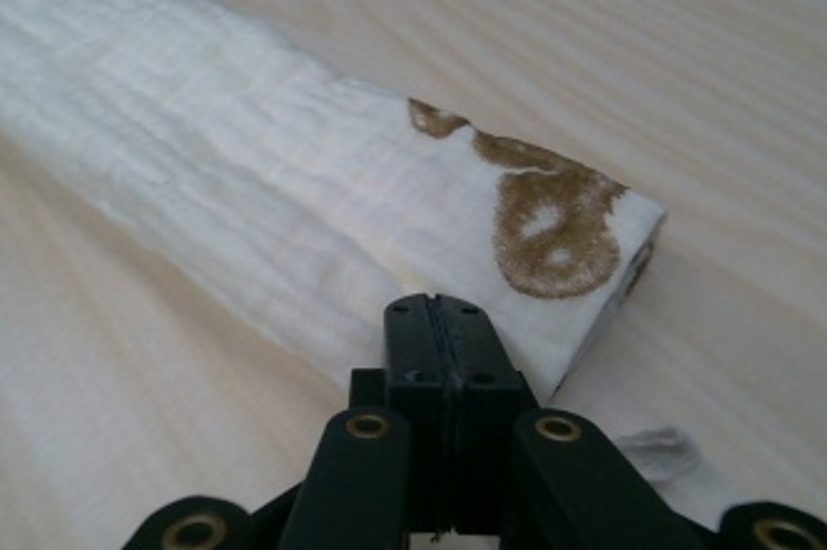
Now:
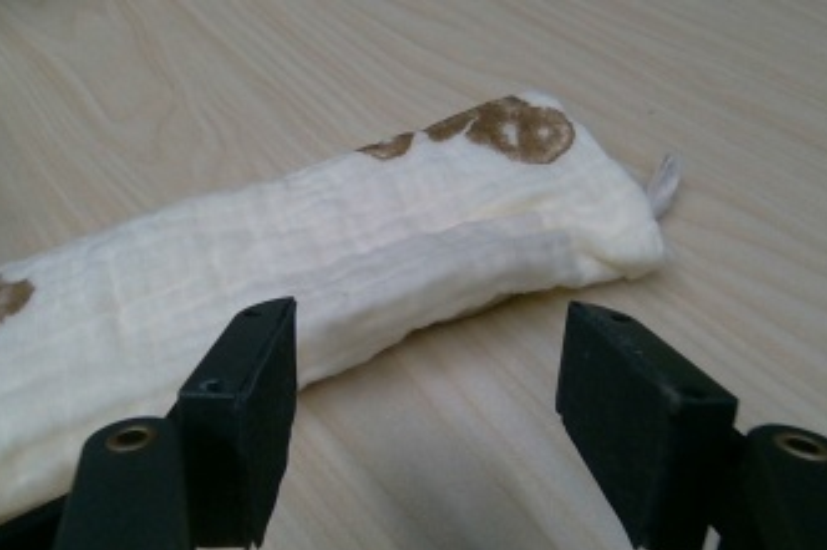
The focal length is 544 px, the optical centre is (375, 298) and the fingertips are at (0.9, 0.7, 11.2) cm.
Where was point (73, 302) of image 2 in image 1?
[111, 15]
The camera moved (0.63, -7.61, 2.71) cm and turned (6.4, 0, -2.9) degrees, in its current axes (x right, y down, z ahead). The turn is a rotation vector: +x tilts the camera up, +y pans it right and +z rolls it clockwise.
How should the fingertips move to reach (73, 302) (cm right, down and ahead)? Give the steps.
In image 1: (111, 15)
Lens distortion: small
Corrected for the turn = (111, 15) rotated by (-6.4, 0, 2.9) degrees = (137, 76)
Disparity in y = 76 - 302 = -226 px
Pixels from centre = 76 - 298 = -222 px
Depth = (focal length · move down - pixels from centre · move ahead) / disparity = (544 · (-7.61) - (-222) · 2.71) / (-226) = (-4139.84 - (-601.62)) / (-226) = -3538.22 / (-226) = 15.7 cm
Right of the camera = (x - centre x) · depth / focal length = (73 - 375) · 15.7 / 544 = -8.7 cm
Down from the camera = (y - centre y) · depth / focal length = (302 - 298) · 15.7 / 544 = 0.1 cm
Offset = (right, down, depth) - fingertips = (-8.7, 0.1, 15.7) - (0.9, 0.7, 11.2) = (-9.6, -0.6, 4.5) cm
Between the fingers? no
